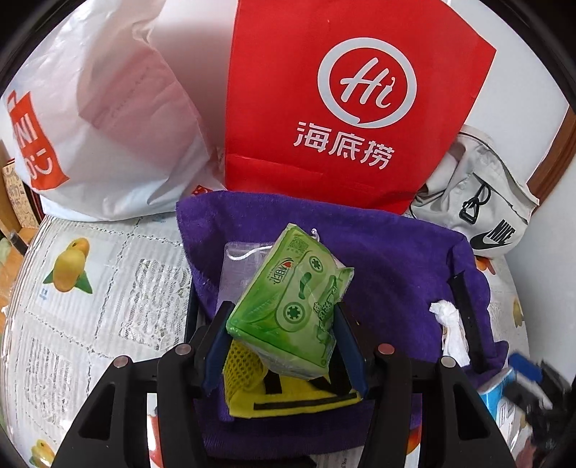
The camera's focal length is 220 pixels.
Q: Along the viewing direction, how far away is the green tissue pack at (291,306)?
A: 101 mm
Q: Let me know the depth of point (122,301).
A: 152 mm
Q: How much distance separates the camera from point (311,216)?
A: 210 mm
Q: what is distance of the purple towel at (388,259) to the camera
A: 230 mm
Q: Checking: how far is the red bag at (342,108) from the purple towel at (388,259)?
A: 165 mm
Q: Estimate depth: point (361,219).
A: 220 mm
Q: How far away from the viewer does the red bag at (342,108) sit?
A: 153 mm
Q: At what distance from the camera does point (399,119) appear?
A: 152 mm
